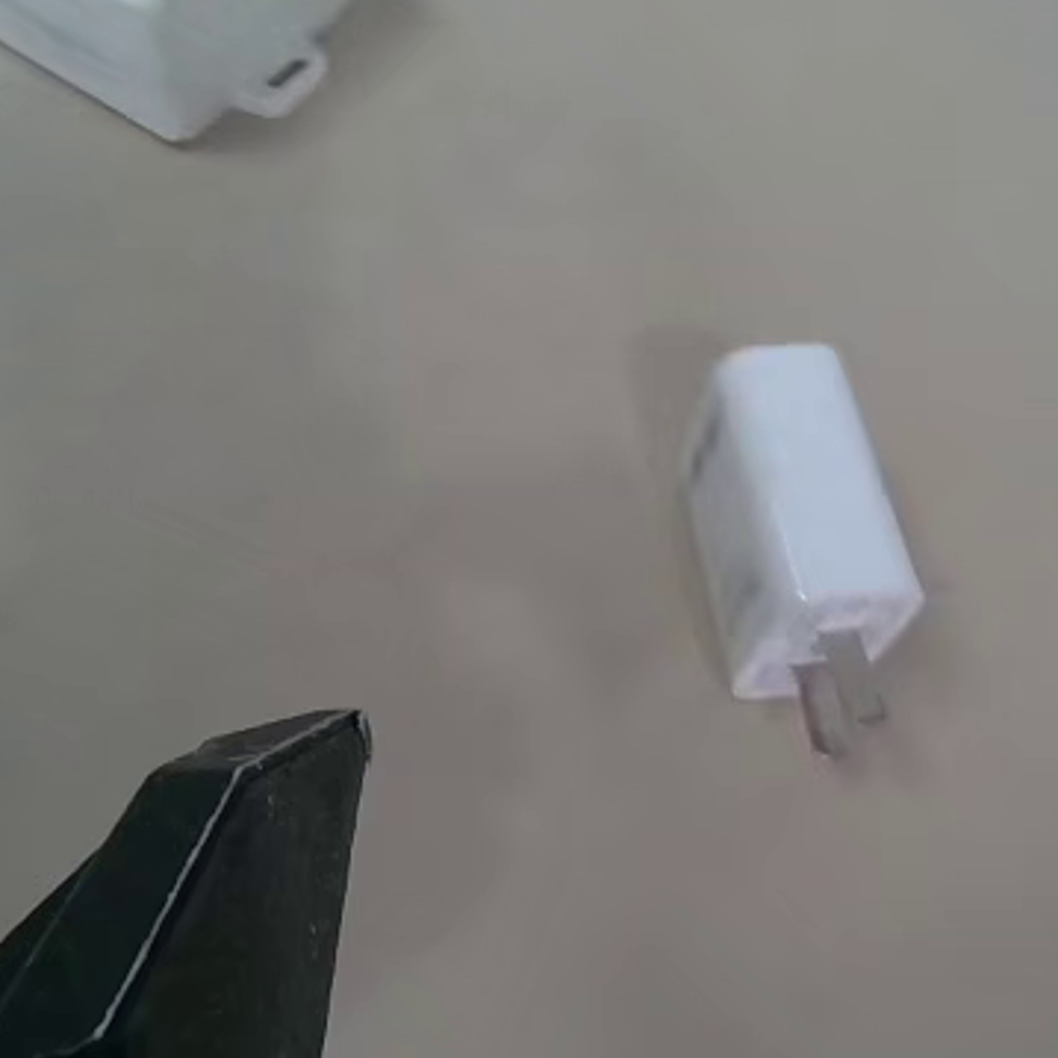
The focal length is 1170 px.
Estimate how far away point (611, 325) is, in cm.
23.8
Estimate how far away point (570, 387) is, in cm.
23.0
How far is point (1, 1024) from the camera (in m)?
0.06
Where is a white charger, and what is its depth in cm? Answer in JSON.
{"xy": [806, 561], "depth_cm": 17.9}
